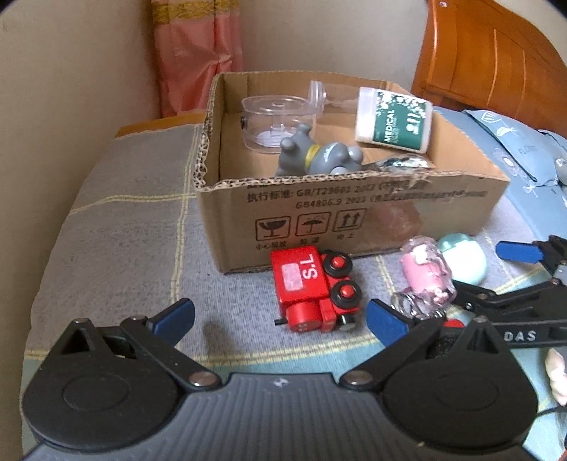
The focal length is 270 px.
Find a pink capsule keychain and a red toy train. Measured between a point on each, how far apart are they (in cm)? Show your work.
Pink capsule keychain: pixel (430, 293), depth ≈ 15.6 cm
Red toy train: pixel (315, 292), depth ≈ 14.7 cm
Difference across the image ≈ 8.1 cm
Depth difference = 15.6 - 14.7 = 0.9 cm
Distance = sqrt(difference across the image^2 + depth difference^2) = sqrt(8.1^2 + 0.9^2) = 8.1 cm
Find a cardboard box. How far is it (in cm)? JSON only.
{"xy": [252, 213], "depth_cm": 13.9}
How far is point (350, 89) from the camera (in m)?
0.316
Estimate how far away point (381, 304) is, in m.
0.122
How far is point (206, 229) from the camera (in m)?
0.143
